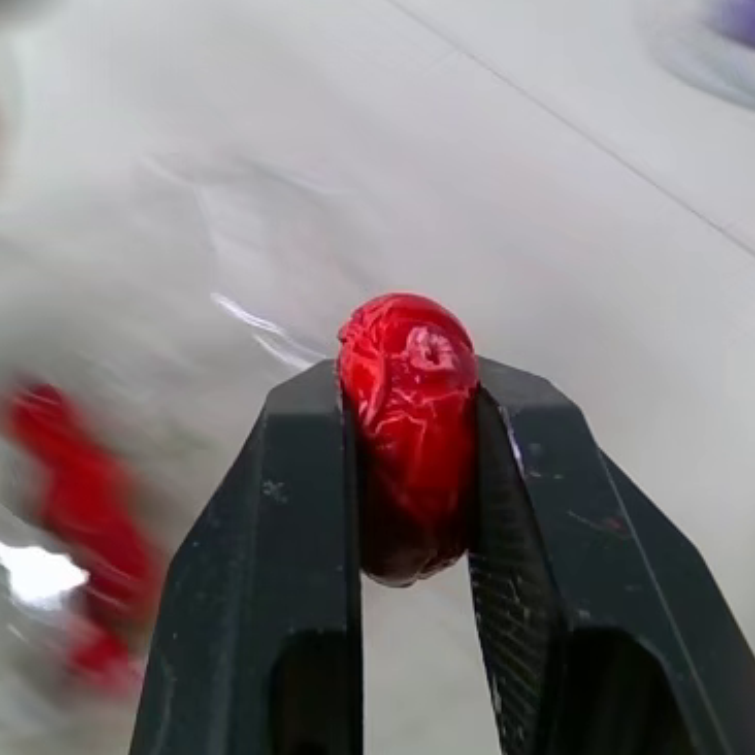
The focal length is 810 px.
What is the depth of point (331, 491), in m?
0.07
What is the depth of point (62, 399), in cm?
28.7
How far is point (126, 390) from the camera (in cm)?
29.6
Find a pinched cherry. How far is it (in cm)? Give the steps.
Location: (409, 423)
Opposite edges: (397, 294), (433, 573)
Span in pixels = √((433 - 397)² + (573 - 294)²) = 281 px
Physical span ≈ 2.9 cm
Depth = focal length × physical span / span in pixels = 810 × 2.9 / 281 = 8.4 cm
